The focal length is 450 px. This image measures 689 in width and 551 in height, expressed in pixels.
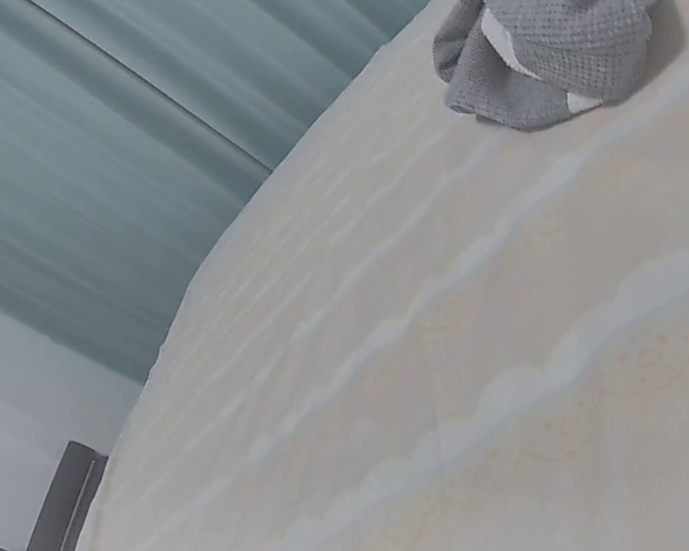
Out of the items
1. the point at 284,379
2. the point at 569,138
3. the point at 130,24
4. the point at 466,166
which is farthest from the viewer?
the point at 130,24

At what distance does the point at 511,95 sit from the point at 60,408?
2620mm

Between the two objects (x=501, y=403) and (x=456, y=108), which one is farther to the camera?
(x=456, y=108)

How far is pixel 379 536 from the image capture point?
0.13 m

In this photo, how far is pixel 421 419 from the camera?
152mm

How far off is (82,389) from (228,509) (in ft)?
8.19

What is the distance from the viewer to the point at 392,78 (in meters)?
0.62

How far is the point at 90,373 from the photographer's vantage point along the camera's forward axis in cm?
236.7

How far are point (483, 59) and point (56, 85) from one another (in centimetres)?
172.7

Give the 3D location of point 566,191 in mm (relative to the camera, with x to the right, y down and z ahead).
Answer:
(82, -34, 159)

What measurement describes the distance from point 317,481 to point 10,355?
265.0 centimetres

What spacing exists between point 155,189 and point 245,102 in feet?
1.64

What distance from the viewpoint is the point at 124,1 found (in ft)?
4.20

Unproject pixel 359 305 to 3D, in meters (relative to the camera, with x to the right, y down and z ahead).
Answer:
(0.008, 0.017, 0.251)

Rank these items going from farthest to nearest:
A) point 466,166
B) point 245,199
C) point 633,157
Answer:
point 245,199 > point 466,166 > point 633,157

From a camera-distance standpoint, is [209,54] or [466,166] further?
[209,54]

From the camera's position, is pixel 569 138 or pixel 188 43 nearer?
pixel 569 138

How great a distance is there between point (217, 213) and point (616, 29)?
167.8 centimetres

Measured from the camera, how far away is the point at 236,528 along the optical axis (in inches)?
8.93

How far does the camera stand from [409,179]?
0.30 meters

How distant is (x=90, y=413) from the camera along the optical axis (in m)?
2.24

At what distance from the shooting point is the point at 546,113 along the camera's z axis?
0.19 metres

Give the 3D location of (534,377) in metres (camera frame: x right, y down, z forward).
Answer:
(0.055, 0.029, 0.121)
